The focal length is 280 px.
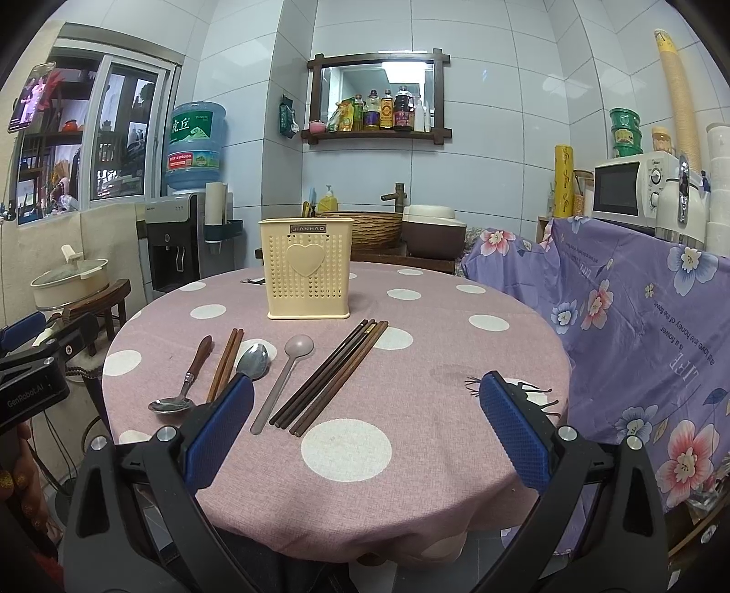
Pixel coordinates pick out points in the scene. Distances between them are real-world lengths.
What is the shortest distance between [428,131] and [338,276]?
111.6 centimetres

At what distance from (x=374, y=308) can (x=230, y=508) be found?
398 millimetres

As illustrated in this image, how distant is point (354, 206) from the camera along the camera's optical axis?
55.90 inches

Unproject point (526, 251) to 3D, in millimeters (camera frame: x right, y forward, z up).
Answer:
(567, 870, 152)

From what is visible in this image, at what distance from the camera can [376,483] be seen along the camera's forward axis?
16.4 centimetres

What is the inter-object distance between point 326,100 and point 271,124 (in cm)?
45.1

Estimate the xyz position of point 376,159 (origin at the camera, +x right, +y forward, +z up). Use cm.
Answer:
(5.5, 132.3, 69.2)

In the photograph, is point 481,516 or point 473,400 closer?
point 481,516

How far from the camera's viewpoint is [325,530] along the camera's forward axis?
125 mm

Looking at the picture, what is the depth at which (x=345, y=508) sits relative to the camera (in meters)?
0.143

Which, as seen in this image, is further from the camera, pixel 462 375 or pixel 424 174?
pixel 424 174

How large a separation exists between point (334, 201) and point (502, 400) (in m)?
1.411

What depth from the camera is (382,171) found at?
1336 millimetres

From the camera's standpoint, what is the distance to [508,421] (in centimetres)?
8.1

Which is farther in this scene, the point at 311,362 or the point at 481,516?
the point at 311,362

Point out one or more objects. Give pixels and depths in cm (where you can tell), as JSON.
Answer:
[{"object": "purple flowered cloth", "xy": [639, 319]}, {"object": "pale plastic spoon", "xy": [285, 378], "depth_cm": 28.3}, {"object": "pink dotted table", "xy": [434, 365], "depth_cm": 32.0}, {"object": "cream perforated utensil holder", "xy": [306, 269], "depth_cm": 41.3}, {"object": "microwave", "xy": [634, 189]}, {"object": "sink counter", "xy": [365, 227], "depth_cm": 102.4}]

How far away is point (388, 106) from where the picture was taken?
3.758ft

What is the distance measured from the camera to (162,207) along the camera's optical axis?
87.3 cm
